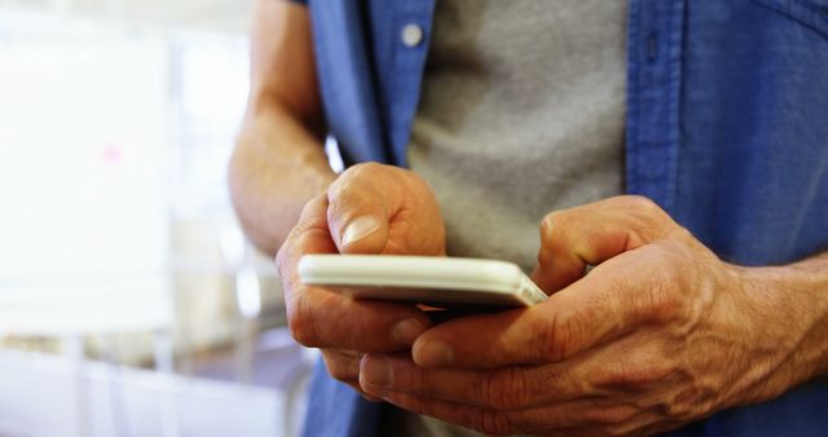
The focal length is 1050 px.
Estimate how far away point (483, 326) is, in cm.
58.0
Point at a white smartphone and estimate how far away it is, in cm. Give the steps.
Location: (423, 278)
Edge pixels: (299, 268), (545, 294)
Span in pixels = √((545 − 299)² + (294 − 268)²) = 247 px
Actual span ≈ 12.5 cm
Distance from the camera = focal length × actual span ÷ span in pixels = 1050 × 12.5 ÷ 247 = 53.1 cm
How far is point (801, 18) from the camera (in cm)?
77.4
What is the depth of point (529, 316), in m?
0.580
